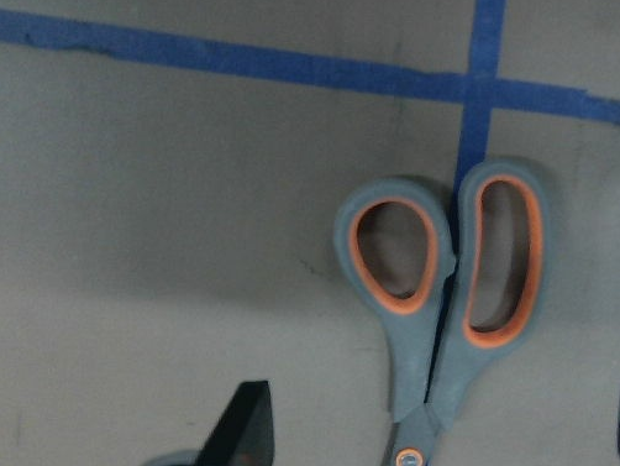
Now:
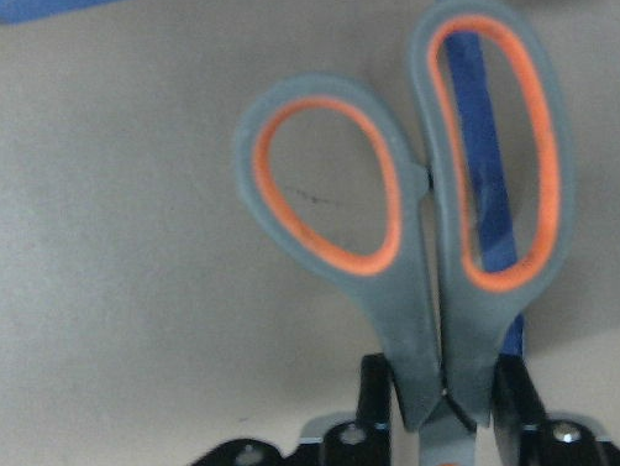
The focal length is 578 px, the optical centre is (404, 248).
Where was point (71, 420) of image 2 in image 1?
[156, 340]
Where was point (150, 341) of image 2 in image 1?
[231, 306]
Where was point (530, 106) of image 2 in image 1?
[532, 241]
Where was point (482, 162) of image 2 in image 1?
[489, 262]
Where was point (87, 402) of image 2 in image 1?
[172, 332]
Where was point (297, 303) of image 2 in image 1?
[338, 313]
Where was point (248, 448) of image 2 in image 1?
on the gripper
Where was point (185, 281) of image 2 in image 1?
[271, 275]
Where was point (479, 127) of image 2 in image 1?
[495, 240]
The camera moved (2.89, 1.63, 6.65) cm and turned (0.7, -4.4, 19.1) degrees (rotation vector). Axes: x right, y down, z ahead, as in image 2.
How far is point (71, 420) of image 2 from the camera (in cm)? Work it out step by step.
In image 1: (156, 340)
Lens distortion: small
With the camera's turn undone = (156, 340) rotated by (-0.7, 4.4, -19.1) degrees = (249, 412)
Disparity in x = 249 - 71 = 178 px
Pixels from centre = 249 - 404 = -155 px
Depth = (focal length * move right - pixels from centre * move ahead) / disparity = (578 * 2.89 - (-155) * 6.65) / 178 = (1670.42 - (-1030.75)) / 178 = 2701.17 / 178 = 15.2 cm
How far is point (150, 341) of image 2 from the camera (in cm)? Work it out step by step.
In image 1: (231, 306)
Lens distortion: small
With the camera's turn undone = (231, 306) rotated by (-0.7, 4.4, -19.1) degrees = (306, 357)
Disparity in x = 306 - 150 = 156 px
Pixels from centre = 306 - 404 = -98 px
Depth = (focal length * move right - pixels from centre * move ahead) / disparity = (578 * 2.89 - (-98) * 6.65) / 156 = (1670.42 - (-651.7)) / 156 = 2322.12 / 156 = 14.9 cm
